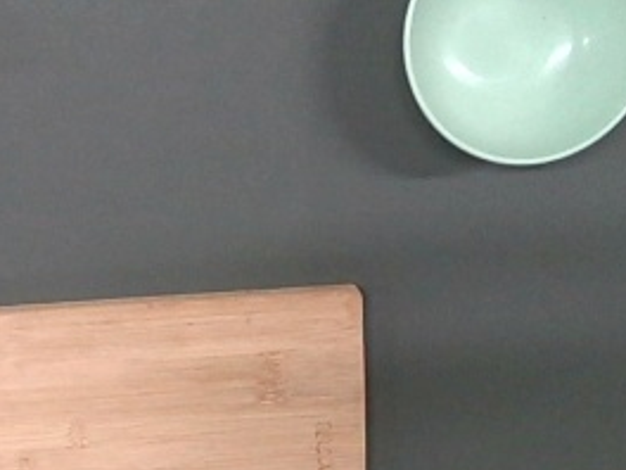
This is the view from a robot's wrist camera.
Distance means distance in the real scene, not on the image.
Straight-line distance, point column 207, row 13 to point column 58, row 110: 10.3 cm.
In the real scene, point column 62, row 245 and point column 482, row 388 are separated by 27.9 cm, point to point.
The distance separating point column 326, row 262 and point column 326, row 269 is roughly 0.5 cm.
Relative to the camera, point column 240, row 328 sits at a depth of 55.6 cm.
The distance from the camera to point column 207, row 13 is 52.7 cm.
